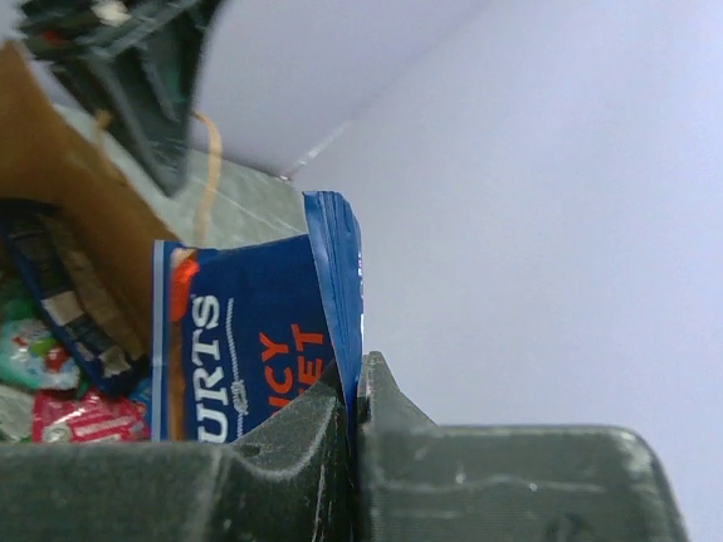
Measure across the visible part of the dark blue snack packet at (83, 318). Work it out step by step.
Real size ≈ 19.2 cm
Edges: (11, 199), (127, 390)
Apparent size = √((127 − 11)² + (390 − 199)²) = 223 px
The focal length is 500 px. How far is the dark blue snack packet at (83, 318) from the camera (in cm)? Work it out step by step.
Depth = focal length × real size ÷ apparent size = 500 × 19.2 ÷ 223 = 43.0 cm
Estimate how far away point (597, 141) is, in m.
0.664
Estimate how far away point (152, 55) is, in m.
0.229
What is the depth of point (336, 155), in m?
0.951
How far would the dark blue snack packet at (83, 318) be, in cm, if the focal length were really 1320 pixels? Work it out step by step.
Depth = focal length × real size ÷ apparent size = 1320 × 19.2 ÷ 223 = 113.7 cm
